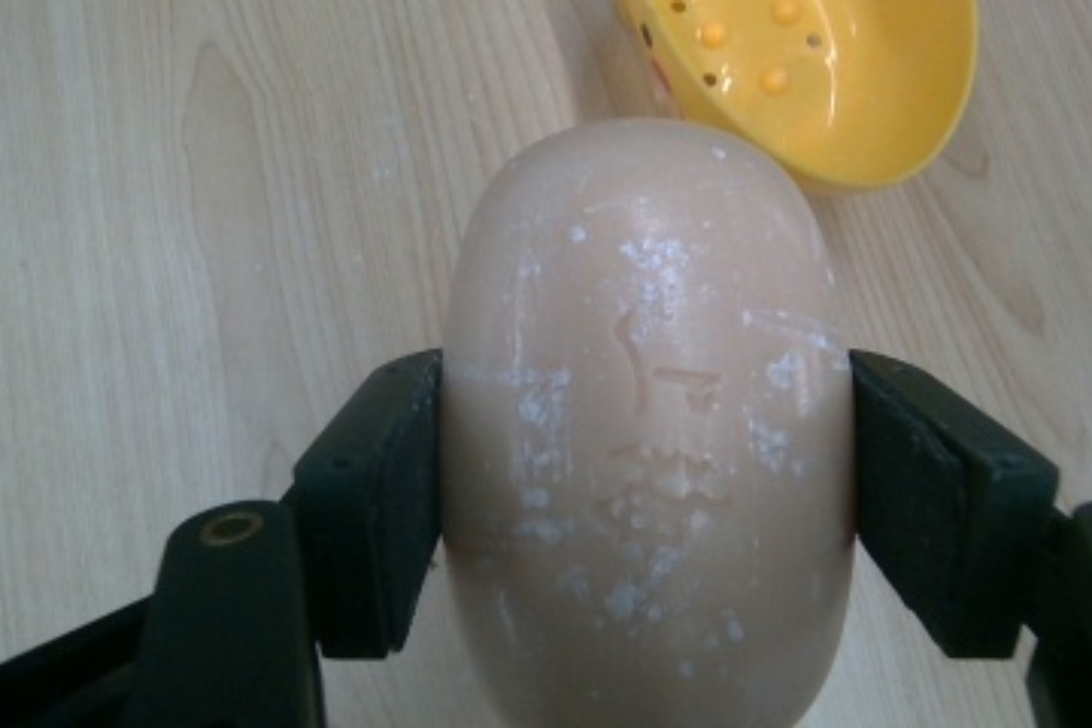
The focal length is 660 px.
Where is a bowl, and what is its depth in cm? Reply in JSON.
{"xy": [829, 83], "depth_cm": 17.2}
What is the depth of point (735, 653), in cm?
7.6
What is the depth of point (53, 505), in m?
0.18
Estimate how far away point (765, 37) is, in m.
0.18
